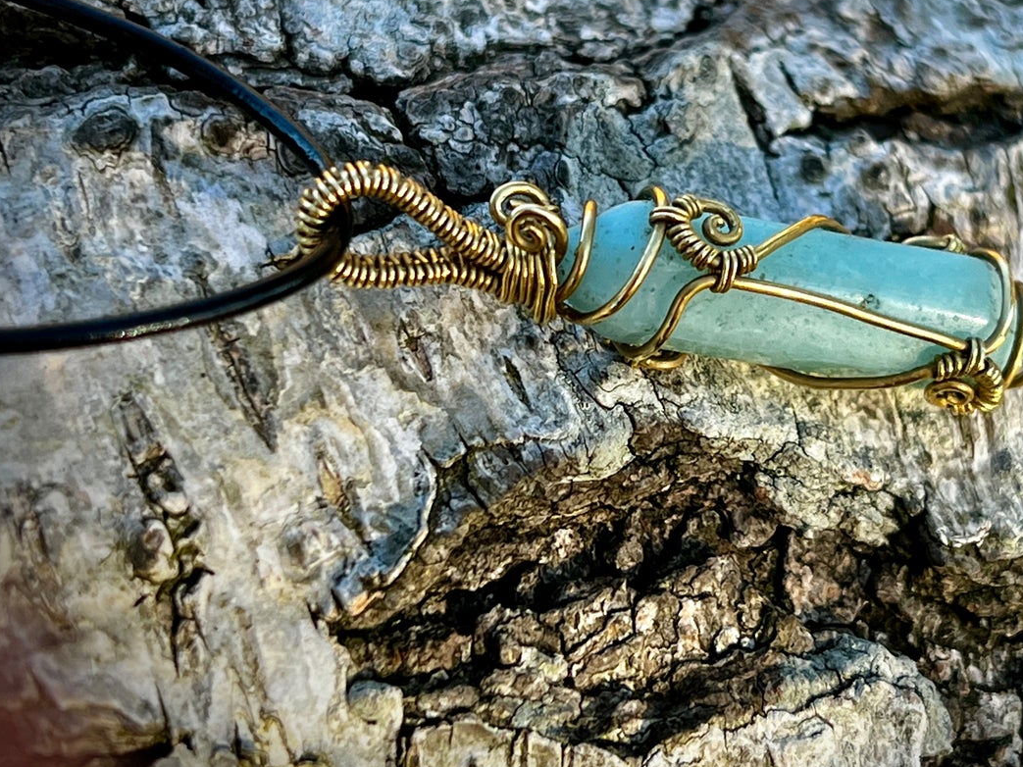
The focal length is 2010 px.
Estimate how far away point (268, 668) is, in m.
0.137
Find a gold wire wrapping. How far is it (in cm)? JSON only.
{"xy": [700, 247], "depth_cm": 14.7}
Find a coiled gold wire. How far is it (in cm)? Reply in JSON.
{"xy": [456, 234], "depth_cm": 14.3}
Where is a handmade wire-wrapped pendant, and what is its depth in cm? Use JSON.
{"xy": [724, 288], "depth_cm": 14.8}
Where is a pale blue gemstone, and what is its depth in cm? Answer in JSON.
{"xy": [782, 321], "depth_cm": 15.0}
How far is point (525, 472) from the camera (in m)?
0.144
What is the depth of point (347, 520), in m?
0.140
